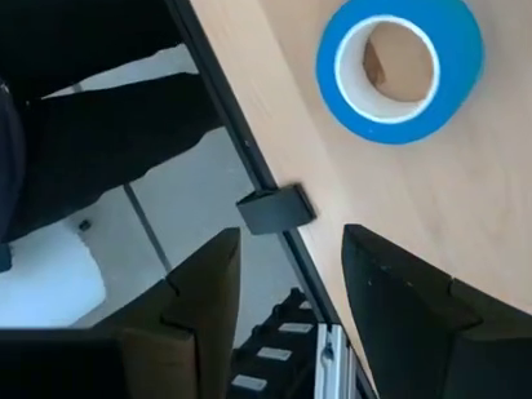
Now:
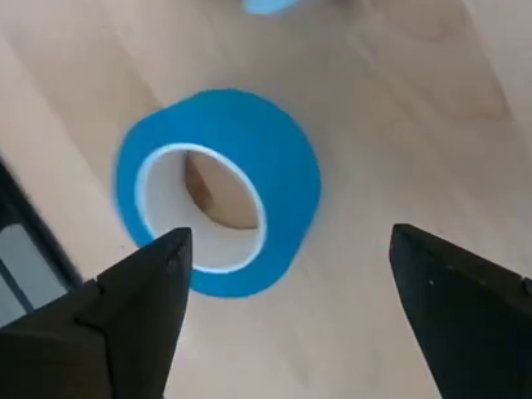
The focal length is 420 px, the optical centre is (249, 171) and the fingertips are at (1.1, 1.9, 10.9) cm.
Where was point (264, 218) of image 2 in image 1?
[437, 75]
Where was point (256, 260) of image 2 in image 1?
[423, 111]
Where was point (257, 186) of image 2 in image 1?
[437, 51]
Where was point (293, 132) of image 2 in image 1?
[468, 18]
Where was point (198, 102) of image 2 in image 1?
out of view
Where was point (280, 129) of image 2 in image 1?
[458, 15]
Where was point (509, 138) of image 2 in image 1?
out of view
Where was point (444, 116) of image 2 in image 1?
out of view
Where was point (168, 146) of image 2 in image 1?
[371, 18]
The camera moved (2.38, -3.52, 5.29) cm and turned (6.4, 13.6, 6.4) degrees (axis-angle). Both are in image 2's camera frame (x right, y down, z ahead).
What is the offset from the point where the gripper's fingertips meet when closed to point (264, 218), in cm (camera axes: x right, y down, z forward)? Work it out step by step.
Match in image 1: (437, 75)
Lens distortion: small
Without the rotation = (437, 75) rotated by (-6.4, -13.6, -6.4) degrees = (317, 115)
Disparity in y = 115 - 218 = -103 px
Pixels from centre = 115 - 171 = -56 px
Depth = (focal length · move down - pixels from centre · move ahead) / disparity = (420 · (-3.52) - (-56) · 5.29) / (-103) = (-1478.4 - (-296.24)) / (-103) = -1182.16 / (-103) = 11.5 cm
Right of the camera = (x - centre x) · depth / focal length = (264 - 249) · 11.5 / 420 = 0.4 cm
Down from the camera = (y - centre y) · depth / focal length = (218 - 171) · 11.5 / 420 = 1.3 cm
From the fingertips = (right, down, depth) - fingertips = (0.4, 1.3, 11.5) - (1.1, 1.9, 10.9) = (-0.7, -0.6, 0.6) cm
Would closing now pinch that exact spot? maybe
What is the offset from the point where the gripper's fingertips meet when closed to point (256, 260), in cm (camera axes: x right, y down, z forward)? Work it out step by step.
Match in image 1: (423, 111)
Lens distortion: small
Without the rotation = (423, 111) rotated by (-6.4, -13.6, -6.4) degrees = (309, 148)
Disparity in y = 148 - 260 = -112 px
Pixels from centre = 148 - 171 = -23 px
Depth = (focal length · move down - pixels from centre · move ahead) / disparity = (420 · (-3.52) - (-23) · 5.29) / (-112) = (-1478.4 - (-121.67)) / (-112) = -1356.73 / (-112) = 12.1 cm
Right of the camera = (x - centre x) · depth / focal length = (256 - 249) · 12.1 / 420 = 0.2 cm
Down from the camera = (y - centre y) · depth / focal length = (260 - 171) · 12.1 / 420 = 2.6 cm
From the fingertips = (right, down, depth) - fingertips = (0.2, 2.6, 12.1) - (1.1, 1.9, 10.9) = (-0.9, 0.7, 1.2) cm
Would closing now pinch that exact spot? maybe
